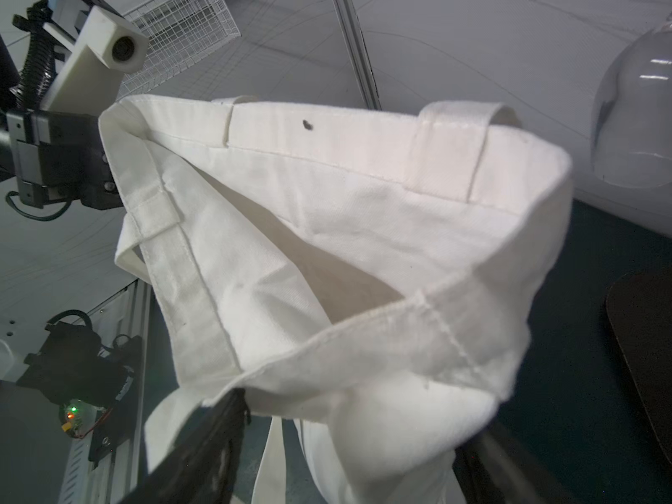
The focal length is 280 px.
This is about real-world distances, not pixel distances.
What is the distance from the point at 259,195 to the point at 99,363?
492mm

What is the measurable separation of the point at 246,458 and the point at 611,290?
470 mm

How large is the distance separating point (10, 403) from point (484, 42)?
1.108 meters

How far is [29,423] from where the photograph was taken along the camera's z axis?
21.70 inches

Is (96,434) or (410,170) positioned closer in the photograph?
(410,170)

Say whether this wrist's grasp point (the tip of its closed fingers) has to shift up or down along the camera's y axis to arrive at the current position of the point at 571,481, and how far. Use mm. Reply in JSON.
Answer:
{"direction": "down", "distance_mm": 141}

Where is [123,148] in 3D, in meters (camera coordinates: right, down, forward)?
(-0.159, -0.072, 0.211)

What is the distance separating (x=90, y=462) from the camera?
444mm

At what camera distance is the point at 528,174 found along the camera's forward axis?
0.071m

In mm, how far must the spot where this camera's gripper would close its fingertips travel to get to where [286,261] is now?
67

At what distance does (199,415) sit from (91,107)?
0.797 ft

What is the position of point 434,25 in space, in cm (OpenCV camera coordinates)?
(16.9, -36.4, 48.0)

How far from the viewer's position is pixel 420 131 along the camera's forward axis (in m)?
0.091

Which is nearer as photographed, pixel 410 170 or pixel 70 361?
pixel 410 170

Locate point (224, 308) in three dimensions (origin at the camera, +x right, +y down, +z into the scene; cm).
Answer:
(-5.7, 2.7, 14.7)

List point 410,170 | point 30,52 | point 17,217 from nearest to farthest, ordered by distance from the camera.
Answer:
point 410,170
point 30,52
point 17,217

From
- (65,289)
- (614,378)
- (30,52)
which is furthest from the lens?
(65,289)

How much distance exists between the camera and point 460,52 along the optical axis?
46.7 cm

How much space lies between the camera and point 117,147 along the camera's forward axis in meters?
0.210

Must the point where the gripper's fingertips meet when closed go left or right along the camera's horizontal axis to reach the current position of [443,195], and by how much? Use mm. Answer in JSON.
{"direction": "right", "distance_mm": 34}

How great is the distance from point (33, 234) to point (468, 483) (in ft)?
2.791

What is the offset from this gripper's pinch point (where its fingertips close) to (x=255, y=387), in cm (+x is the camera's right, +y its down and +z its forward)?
(-2.5, -1.2, -1.2)

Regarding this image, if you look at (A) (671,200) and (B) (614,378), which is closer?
(B) (614,378)

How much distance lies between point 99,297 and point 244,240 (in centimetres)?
78.3

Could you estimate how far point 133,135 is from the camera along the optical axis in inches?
8.70

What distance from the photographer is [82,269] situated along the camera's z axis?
2.180 ft

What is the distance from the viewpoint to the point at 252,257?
14.8 centimetres
